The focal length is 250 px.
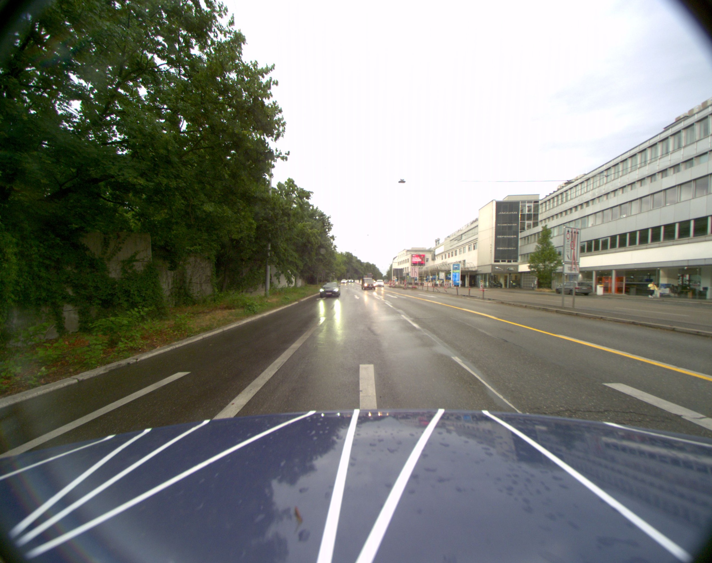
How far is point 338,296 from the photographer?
23609 mm

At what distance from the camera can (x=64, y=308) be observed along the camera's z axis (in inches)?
282

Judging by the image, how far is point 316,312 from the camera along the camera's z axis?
1342 cm

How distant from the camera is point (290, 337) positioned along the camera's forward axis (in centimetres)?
771

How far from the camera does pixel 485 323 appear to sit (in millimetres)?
9108

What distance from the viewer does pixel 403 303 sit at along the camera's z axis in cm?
1673

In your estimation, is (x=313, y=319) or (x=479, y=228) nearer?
(x=313, y=319)

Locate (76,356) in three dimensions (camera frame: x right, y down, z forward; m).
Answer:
(-5.57, 1.43, 4.96)

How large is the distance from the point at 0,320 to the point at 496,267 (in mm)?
61417

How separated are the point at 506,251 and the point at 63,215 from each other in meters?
61.7

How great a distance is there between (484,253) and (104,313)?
6354 cm

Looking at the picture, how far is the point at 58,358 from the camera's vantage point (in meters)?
5.47

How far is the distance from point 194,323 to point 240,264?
7309 millimetres

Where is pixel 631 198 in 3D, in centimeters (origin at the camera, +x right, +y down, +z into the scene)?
(3063, -961, 2795)

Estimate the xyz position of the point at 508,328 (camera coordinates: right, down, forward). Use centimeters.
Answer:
(488, 142, 805)

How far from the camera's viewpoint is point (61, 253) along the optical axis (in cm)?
697

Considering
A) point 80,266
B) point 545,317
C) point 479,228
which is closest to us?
point 80,266

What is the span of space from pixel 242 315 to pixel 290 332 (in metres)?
3.98

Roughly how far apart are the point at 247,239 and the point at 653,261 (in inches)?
1497

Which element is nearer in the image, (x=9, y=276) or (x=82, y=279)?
(x=9, y=276)

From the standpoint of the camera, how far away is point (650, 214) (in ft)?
84.5

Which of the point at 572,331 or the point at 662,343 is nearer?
the point at 662,343

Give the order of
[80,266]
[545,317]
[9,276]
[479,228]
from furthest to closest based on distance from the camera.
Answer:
[479,228] → [545,317] → [80,266] → [9,276]
